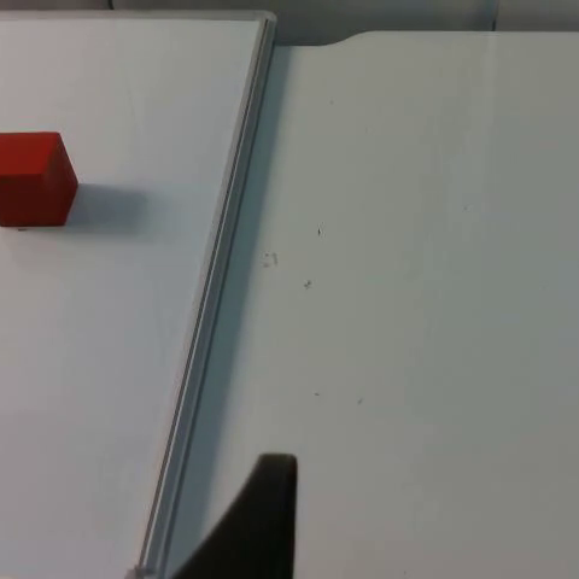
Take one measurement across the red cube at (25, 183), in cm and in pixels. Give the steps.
Real size ≈ 6.7 cm
Endpoints: (24, 133), (27, 226)
Size in the image = √((27 - 24)² + (226 - 133)²) = 93 px
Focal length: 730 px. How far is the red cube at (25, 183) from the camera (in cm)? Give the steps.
Distance = focal length · real size / size in the image = 730 · 6.7 / 93 = 52.6 cm
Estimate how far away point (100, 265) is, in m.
0.52
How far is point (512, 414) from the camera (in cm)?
44.0
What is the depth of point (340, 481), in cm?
41.5
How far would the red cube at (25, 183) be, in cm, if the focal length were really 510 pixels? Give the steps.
Distance = focal length · real size / size in the image = 510 · 6.7 / 93 = 36.7 cm
